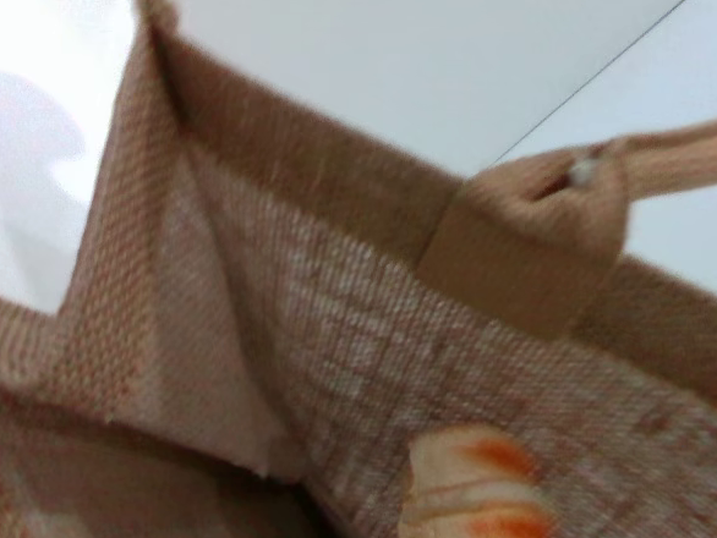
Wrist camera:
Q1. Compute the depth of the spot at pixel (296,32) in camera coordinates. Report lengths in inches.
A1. 22 in.

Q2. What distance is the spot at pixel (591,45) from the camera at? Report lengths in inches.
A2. Roughly 22 in from the viewpoint.

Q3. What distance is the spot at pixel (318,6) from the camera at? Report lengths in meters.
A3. That's 0.55 m.

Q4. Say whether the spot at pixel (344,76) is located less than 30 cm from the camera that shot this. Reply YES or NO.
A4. NO

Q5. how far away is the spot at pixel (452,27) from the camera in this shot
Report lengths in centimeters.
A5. Approximately 56 cm.

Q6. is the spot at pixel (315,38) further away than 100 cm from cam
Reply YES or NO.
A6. NO

